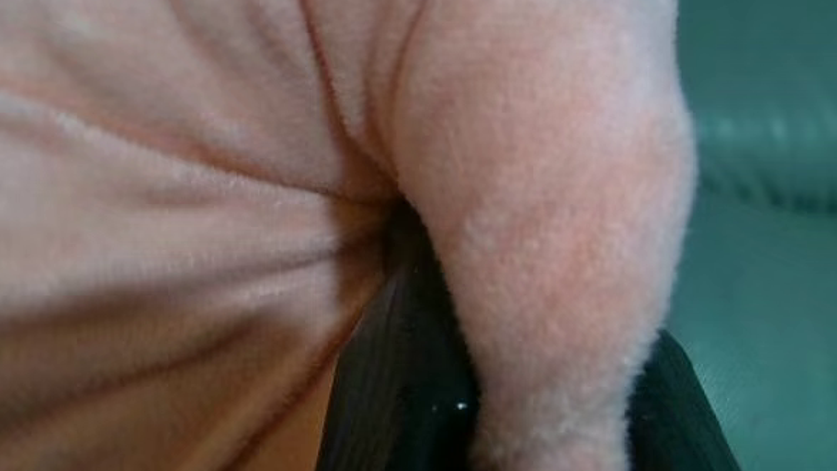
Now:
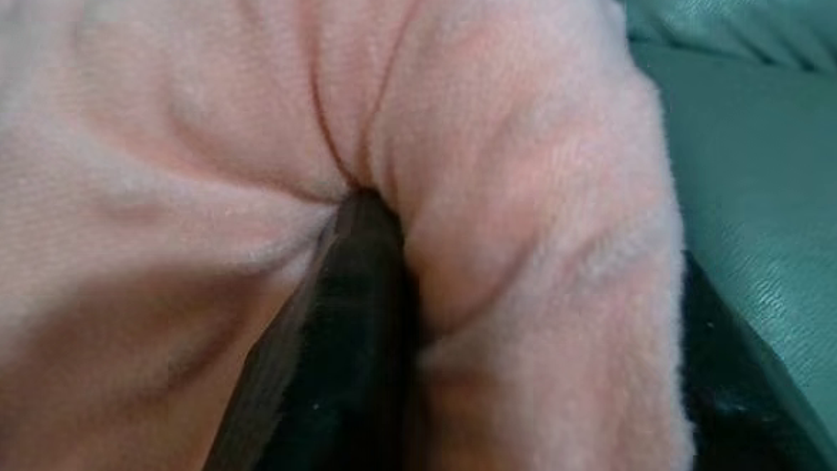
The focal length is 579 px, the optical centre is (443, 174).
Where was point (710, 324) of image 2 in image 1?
on the gripper
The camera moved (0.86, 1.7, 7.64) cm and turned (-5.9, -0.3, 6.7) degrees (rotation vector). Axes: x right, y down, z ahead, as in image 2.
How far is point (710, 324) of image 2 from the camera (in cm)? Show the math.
In image 1: it moves with the camera, so can't triangulate
Depth by eye ≈ 5.7 cm
